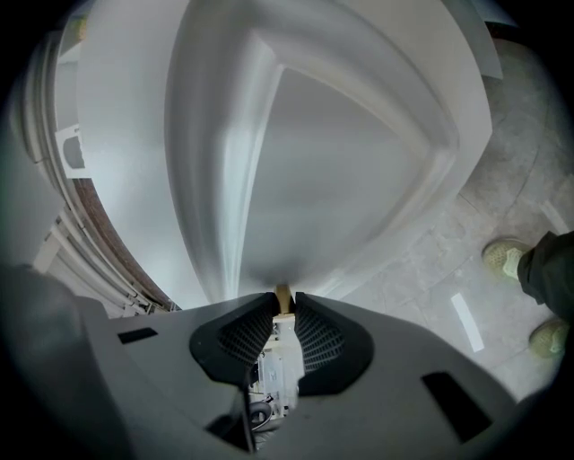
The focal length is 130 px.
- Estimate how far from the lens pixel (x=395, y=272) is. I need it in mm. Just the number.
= 513
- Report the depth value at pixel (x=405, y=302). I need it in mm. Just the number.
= 445
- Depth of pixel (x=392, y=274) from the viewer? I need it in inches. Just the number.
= 20.6
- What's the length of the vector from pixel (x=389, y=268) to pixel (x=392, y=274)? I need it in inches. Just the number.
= 1.3
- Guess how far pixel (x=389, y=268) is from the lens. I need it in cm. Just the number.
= 54.5
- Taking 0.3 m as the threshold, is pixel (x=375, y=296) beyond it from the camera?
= Yes.
